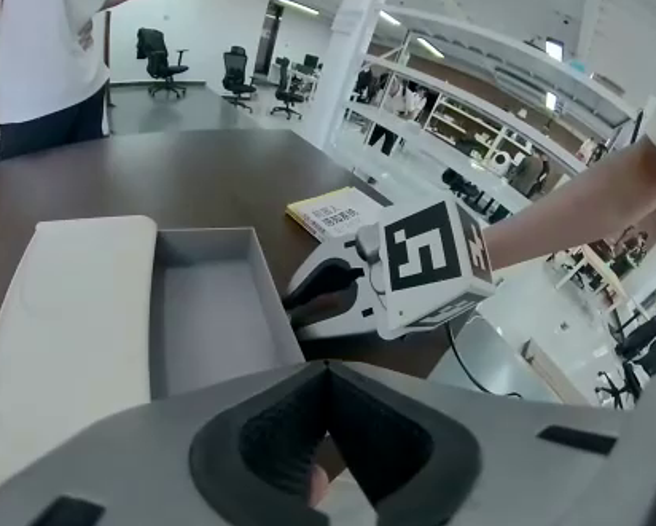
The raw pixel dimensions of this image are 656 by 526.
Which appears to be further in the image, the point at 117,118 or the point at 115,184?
the point at 117,118

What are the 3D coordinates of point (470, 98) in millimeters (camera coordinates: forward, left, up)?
(1202, -920, 1034)

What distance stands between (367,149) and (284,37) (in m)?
3.861

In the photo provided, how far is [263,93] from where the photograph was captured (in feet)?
14.103

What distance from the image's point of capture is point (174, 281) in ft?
0.858

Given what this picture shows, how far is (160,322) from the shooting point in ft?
0.731

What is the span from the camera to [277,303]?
244 mm

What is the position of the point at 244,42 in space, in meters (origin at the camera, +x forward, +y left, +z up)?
(3.364, 1.584, 4.197)

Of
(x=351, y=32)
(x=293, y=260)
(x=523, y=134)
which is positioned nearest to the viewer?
(x=293, y=260)

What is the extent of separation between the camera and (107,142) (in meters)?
0.424

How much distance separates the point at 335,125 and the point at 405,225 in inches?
92.63

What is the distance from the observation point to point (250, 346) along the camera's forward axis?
24.6 cm

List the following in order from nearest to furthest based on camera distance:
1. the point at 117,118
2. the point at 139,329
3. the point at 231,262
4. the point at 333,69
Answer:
1. the point at 139,329
2. the point at 231,262
3. the point at 333,69
4. the point at 117,118

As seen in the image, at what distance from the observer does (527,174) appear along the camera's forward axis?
3189 mm

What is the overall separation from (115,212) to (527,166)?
16.113ft

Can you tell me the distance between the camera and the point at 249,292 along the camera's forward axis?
291mm

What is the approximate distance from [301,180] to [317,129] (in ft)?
6.478

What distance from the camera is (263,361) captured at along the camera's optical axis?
0.241 meters

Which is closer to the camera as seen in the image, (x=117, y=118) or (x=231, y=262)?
(x=231, y=262)

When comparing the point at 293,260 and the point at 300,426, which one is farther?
the point at 293,260

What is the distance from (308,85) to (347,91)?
3.316m

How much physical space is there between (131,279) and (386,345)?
0.295 m

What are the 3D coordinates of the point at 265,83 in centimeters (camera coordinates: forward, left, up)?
(432.4, 136.2, 389.9)
